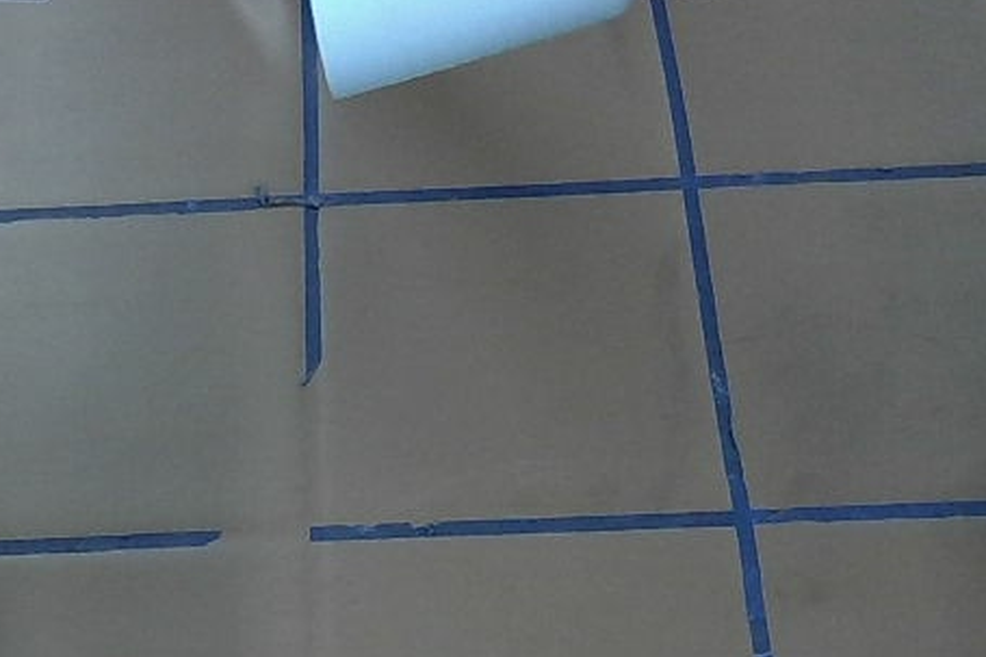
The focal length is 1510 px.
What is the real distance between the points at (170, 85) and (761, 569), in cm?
50.8
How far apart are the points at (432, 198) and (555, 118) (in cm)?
10.1
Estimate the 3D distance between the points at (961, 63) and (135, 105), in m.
0.547
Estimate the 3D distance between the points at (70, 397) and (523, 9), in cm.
57.0
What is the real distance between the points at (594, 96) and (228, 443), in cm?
34.7
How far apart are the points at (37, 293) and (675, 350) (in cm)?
39.9
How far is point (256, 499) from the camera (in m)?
0.895
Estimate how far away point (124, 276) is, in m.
0.967
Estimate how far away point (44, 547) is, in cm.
89.0
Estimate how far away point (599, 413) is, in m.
0.905
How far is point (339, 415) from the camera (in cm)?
91.3
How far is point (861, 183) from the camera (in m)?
0.960
